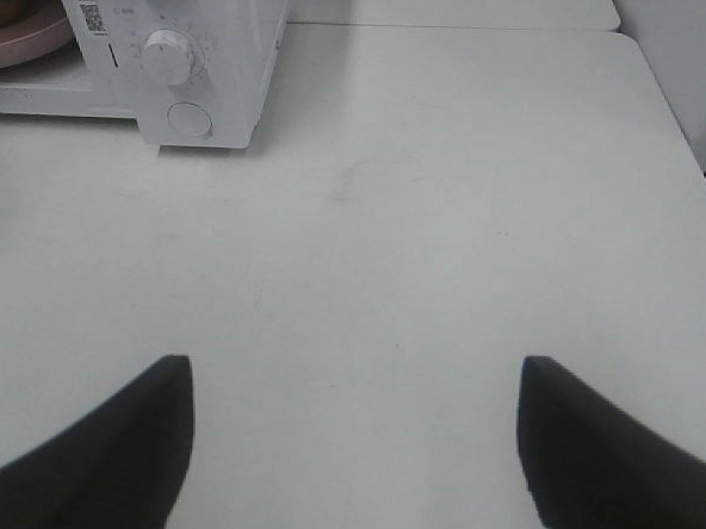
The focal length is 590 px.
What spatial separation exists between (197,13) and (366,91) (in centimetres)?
21.8

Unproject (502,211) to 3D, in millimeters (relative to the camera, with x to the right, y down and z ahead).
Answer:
(124, -44, 490)

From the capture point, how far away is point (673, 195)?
0.501m

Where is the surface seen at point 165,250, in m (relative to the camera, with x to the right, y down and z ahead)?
(-0.146, -0.011, 0.464)

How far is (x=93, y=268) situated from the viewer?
17.80 inches

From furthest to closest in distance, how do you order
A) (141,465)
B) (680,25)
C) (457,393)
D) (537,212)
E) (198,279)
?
(680,25), (537,212), (198,279), (457,393), (141,465)

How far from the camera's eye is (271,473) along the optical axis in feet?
1.155

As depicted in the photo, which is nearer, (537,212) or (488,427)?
(488,427)

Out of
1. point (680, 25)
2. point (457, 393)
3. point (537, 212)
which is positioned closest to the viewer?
point (457, 393)

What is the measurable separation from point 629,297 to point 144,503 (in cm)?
40.9

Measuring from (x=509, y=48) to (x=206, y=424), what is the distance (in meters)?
0.515

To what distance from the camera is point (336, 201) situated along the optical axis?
498 millimetres

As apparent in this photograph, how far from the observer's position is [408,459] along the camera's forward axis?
1.167 feet

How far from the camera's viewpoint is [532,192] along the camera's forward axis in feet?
1.657

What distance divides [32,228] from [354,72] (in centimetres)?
34.2

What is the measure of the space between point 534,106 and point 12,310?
486mm

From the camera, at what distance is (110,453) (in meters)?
0.082

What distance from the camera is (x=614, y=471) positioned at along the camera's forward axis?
0.085 metres

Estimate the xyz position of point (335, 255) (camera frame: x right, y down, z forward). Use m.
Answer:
(-0.013, -0.007, 0.459)

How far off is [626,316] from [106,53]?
43.0 centimetres

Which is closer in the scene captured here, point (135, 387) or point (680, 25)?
point (135, 387)

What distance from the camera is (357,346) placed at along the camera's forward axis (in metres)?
0.407

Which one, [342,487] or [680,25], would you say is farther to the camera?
[680,25]
